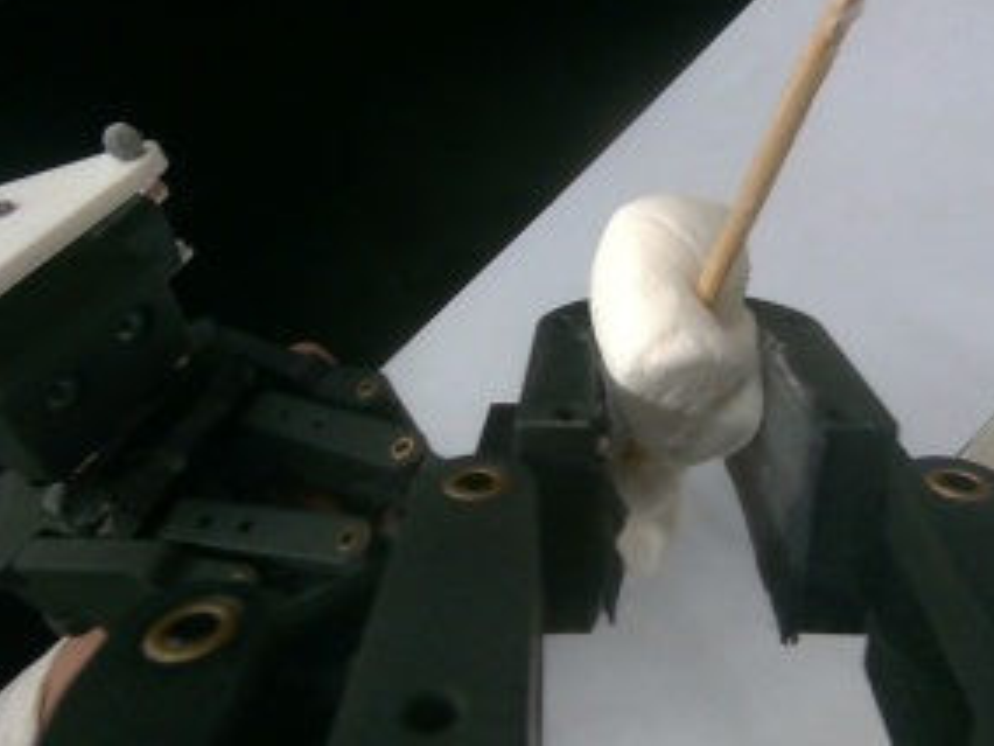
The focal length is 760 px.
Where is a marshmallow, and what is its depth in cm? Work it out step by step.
Position in the image: (677, 348)
Edges: (611, 388), (756, 369)
Span in pixels = √((756 - 611)² + (388 - 369)²) = 146 px
Physical span ≈ 1.7 cm
Depth = focal length · physical span / span in pixels = 760 · 1.7 / 146 = 8.8 cm
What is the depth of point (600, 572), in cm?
8.1
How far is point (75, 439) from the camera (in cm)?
17.8
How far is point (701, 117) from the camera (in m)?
0.427
